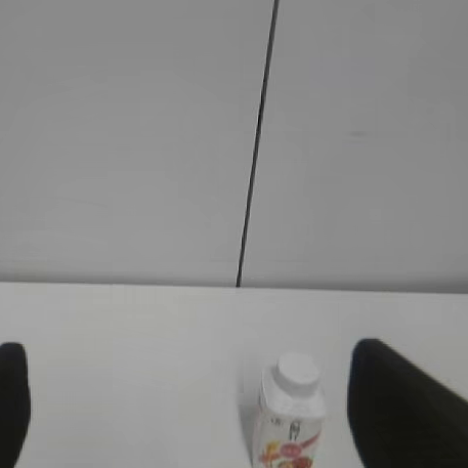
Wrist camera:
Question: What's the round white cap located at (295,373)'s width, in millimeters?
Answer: Approximately 40mm.

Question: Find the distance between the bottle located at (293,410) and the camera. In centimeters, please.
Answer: Approximately 45.2cm.

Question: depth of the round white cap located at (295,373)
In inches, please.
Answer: Approximately 18.0in.

